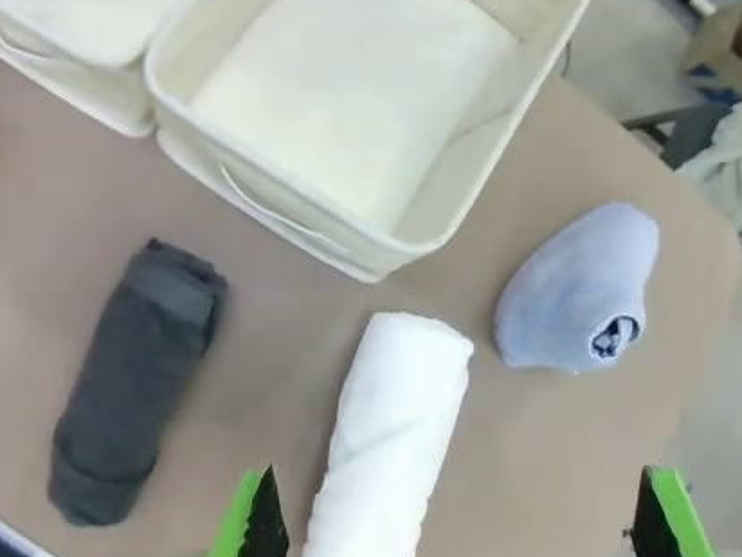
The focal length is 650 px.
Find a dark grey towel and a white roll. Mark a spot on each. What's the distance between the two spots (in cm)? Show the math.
Dark grey towel: pixel (162, 310), depth ≈ 40.2 cm
White roll: pixel (402, 392), depth ≈ 45.9 cm
Gap across the image ≈ 16.5 cm
Depth gap = 45.9 − 40.2 = 5.7 cm
Total distance = √(gap across the image² + depth gap²) = √(16.5² + 5.7²) = 17.5 cm
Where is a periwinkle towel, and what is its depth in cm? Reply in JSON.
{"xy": [571, 309], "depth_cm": 42.5}
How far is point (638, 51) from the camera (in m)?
1.743
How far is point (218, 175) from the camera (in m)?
0.455
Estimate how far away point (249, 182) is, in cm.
40.5
